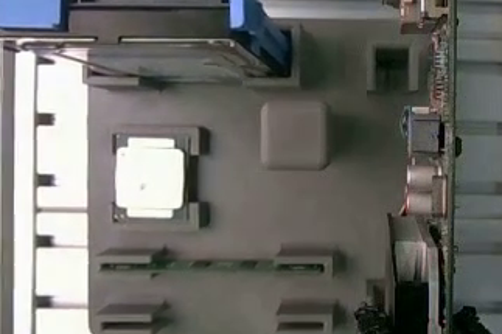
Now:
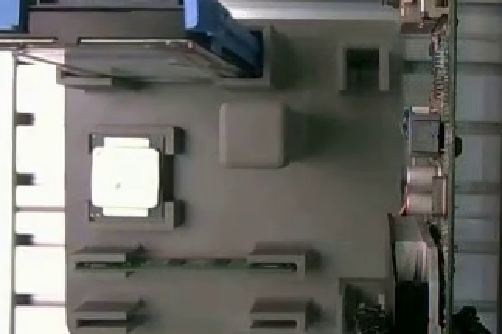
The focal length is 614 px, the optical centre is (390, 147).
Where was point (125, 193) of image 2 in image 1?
[149, 194]
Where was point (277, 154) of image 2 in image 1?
[319, 155]
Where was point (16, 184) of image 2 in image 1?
[37, 184]
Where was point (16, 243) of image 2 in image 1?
[37, 244]
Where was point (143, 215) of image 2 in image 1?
[168, 216]
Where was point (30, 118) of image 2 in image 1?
[51, 118]
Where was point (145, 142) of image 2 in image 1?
[170, 142]
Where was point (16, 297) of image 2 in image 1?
[37, 299]
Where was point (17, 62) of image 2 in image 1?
[40, 61]
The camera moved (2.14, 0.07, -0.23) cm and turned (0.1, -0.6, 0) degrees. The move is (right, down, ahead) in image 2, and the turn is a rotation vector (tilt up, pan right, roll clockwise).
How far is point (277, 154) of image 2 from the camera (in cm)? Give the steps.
Match in image 1: (319, 155)
Lens distortion: small
Without the rotation = (319, 155) rotated by (-0.1, 0.6, 0) degrees = (326, 156)
Shift in x = 326 - 277 = 49 px
Pixels from centre = 326 - 390 = -64 px
Depth = (focal length * move right - pixels from centre * move ahead) / shift = (614 * 2.14 - (-64) * (-0.23)) / 49 = (1313.96 - 14.72) / 49 = 1299.24 / 49 = 26.5 cm
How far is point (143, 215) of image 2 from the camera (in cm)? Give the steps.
Match in image 1: (168, 216)
Lens distortion: small
Without the rotation = (168, 216) rotated by (-0.1, 0.6, 0) degrees = (175, 217)
Shift in x = 175 - 143 = 32 px
Pixels from centre = 175 - 390 = -215 px
Depth = (focal length * move right - pixels from centre * move ahead) / shift = (614 * 2.14 - (-215) * (-0.23)) / 32 = (1313.96 - 49.45) / 32 = 1264.51 / 32 = 39.5 cm
